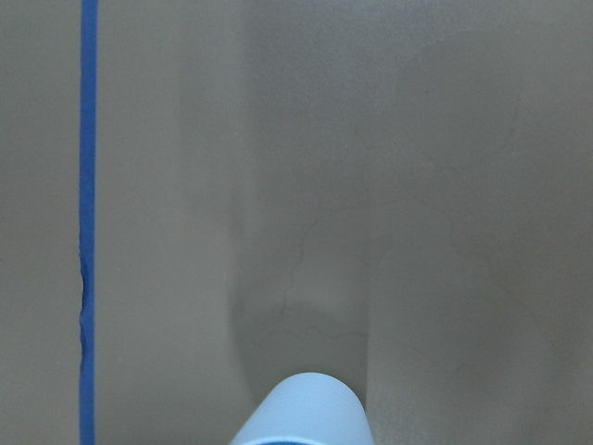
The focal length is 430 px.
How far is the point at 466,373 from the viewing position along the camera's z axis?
0.752ft

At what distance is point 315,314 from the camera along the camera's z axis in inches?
9.37

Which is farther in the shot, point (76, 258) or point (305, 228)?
point (76, 258)

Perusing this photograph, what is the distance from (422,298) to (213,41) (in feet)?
0.59

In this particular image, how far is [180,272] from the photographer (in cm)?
24.8

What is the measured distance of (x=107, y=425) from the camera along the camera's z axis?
26.2 centimetres

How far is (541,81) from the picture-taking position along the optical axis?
214mm

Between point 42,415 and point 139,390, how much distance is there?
0.227ft

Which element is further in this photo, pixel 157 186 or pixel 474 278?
pixel 157 186

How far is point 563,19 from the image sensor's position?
0.21m

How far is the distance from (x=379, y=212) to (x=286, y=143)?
0.06 meters

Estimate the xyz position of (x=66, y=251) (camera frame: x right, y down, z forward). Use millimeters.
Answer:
(-137, 18, 257)

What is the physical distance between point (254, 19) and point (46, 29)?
0.407 feet

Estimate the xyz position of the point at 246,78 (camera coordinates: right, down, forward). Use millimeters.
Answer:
(-27, -79, 235)

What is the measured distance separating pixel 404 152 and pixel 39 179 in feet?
0.70

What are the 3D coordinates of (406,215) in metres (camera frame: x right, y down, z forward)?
(0.059, -0.003, 0.228)

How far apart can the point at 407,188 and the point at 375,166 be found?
2.0 cm

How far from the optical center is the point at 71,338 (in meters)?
0.26

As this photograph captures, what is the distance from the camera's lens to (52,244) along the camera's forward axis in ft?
0.85

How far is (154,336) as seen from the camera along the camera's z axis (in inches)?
9.96

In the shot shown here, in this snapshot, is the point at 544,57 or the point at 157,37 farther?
the point at 157,37
